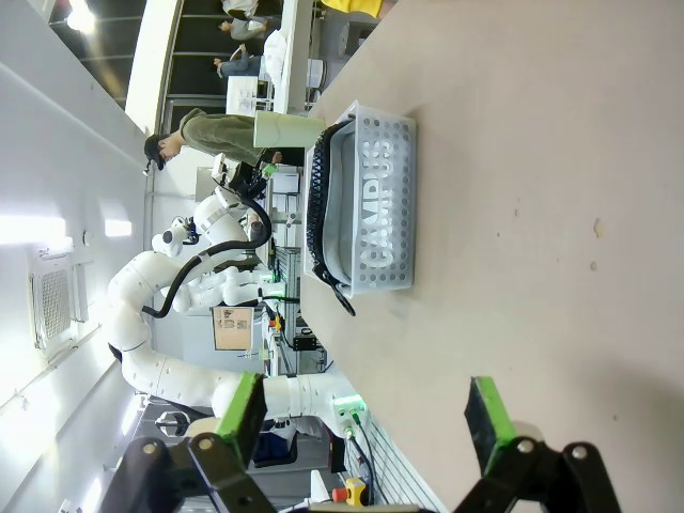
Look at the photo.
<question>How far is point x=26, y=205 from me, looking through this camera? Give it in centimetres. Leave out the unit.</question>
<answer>189.4</answer>
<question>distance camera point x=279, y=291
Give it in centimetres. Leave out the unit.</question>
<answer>234.4</answer>
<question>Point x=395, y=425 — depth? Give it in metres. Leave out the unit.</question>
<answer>0.466</answer>
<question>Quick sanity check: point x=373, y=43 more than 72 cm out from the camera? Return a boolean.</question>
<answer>false</answer>
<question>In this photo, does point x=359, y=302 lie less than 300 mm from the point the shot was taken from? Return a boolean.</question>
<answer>false</answer>
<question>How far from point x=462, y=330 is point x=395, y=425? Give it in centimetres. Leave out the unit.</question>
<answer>20.2</answer>
